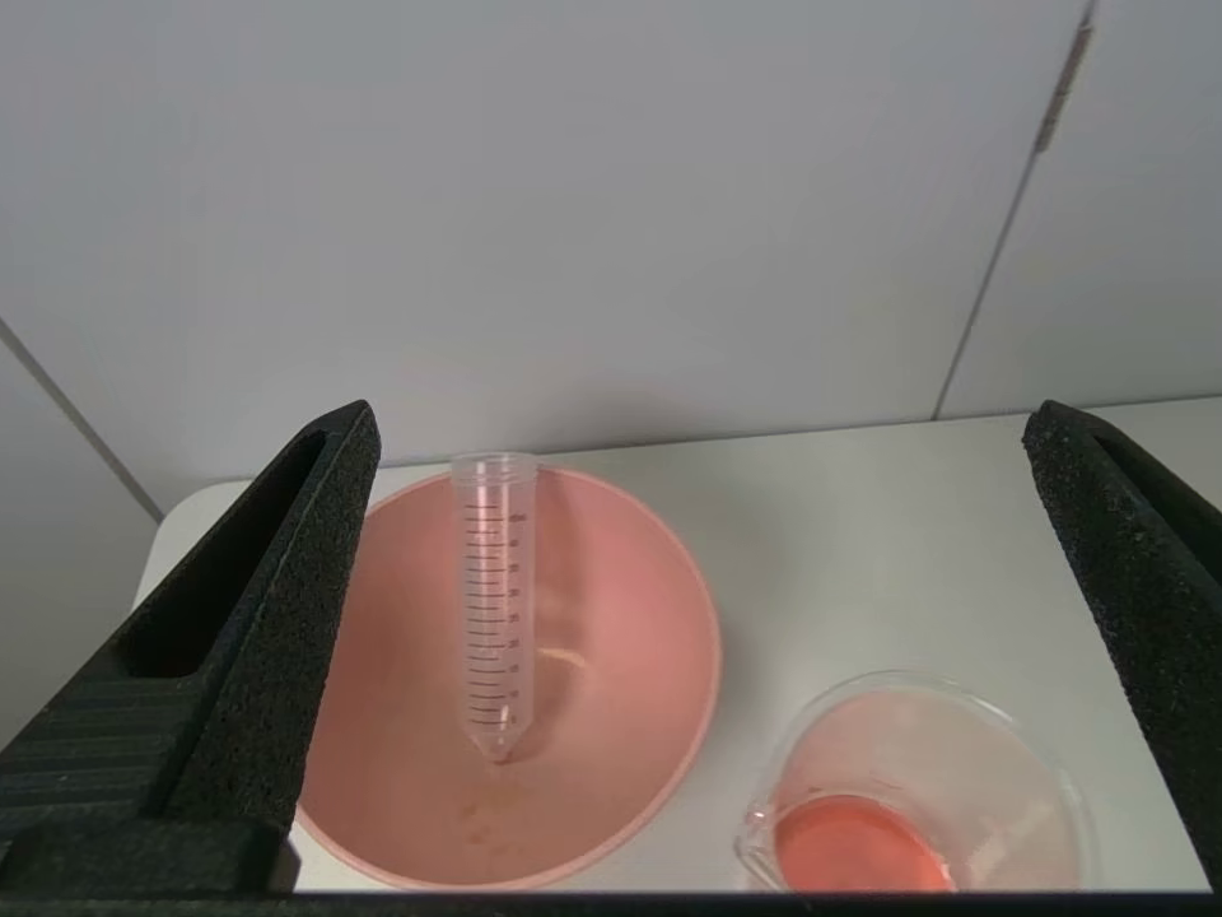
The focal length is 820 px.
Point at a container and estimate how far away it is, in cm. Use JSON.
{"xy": [926, 790], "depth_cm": 29.2}
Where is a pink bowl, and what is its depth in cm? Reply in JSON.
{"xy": [626, 638], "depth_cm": 32.2}
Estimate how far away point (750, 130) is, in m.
0.284
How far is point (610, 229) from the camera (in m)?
0.310
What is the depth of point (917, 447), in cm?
41.1
